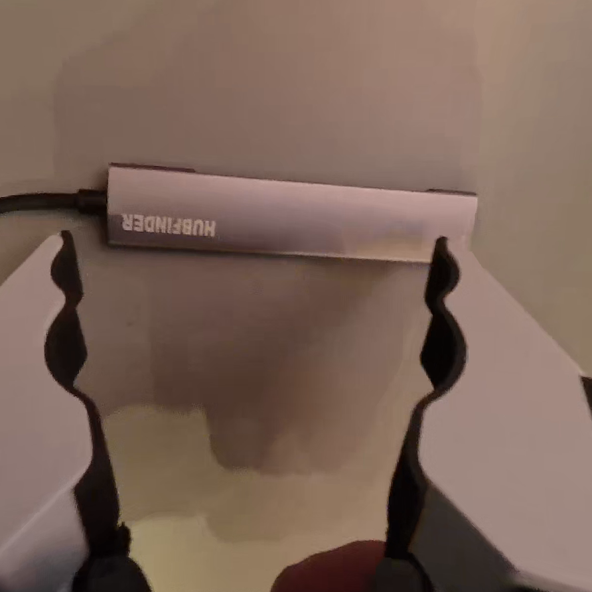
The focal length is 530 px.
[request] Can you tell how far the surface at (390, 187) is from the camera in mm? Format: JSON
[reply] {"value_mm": 163}
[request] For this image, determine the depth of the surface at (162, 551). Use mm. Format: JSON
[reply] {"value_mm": 168}
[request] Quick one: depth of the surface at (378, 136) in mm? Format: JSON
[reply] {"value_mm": 160}
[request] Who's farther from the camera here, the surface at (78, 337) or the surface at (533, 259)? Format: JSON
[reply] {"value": "surface at (533, 259)"}
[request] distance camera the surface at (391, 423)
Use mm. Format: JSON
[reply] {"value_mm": 177}
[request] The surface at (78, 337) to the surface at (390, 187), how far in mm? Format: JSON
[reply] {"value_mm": 102}
